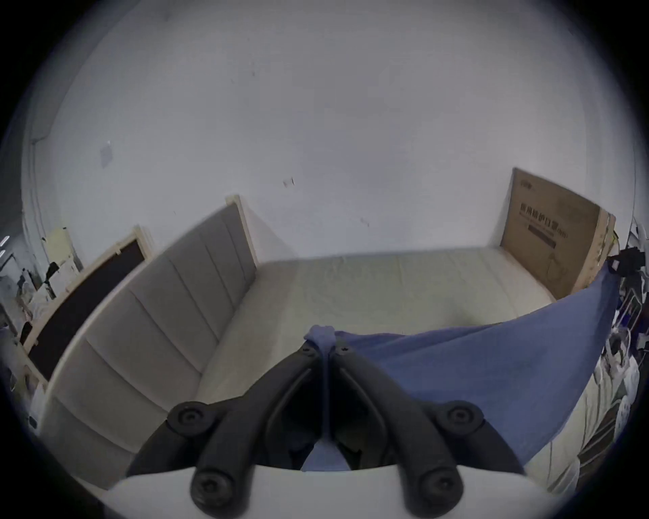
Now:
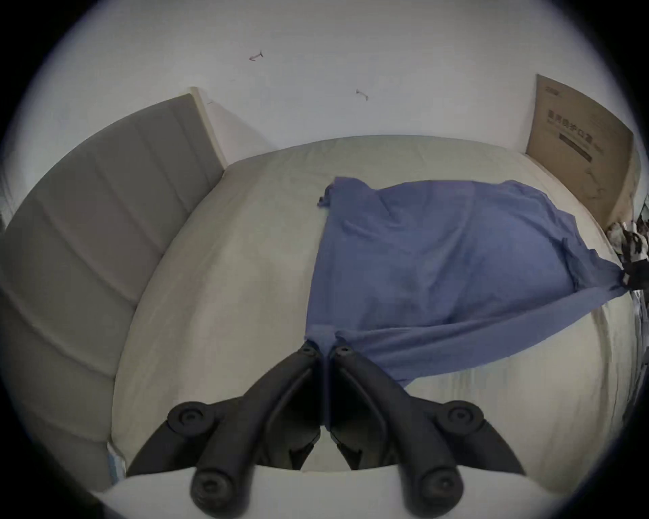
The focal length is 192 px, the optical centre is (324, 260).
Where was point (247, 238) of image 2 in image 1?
[288, 343]
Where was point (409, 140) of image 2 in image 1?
[397, 259]
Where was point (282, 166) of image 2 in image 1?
[305, 281]
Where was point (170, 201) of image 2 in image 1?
[224, 299]
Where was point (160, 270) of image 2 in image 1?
[219, 351]
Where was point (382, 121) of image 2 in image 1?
[379, 241]
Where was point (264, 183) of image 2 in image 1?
[293, 297]
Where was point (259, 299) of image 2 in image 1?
hidden
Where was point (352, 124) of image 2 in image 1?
[356, 244]
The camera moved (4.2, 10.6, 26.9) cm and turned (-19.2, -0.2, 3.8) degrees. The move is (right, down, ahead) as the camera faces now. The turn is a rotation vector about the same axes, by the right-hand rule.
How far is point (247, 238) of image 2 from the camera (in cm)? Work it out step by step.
In image 1: (288, 343)
Lens distortion: small
Without the rotation = (288, 343) rotated by (19.2, 0.2, -3.8) degrees = (295, 276)
Disparity in x = 295 - 247 = 48 px
Pixels from centre = 295 - 324 = -29 px
Depth = (focal length * move right - pixels from centre * move ahead) / disparity = (192 * 4.2 - (-29) * 26.9) / 48 = (806.4 - (-780.1)) / 48 = 1586.5 / 48 = 33.1 cm
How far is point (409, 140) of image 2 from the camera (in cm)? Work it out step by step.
In image 1: (397, 259)
Lens distortion: too large to triangulate
Depth by eye ≈ 54.4 cm
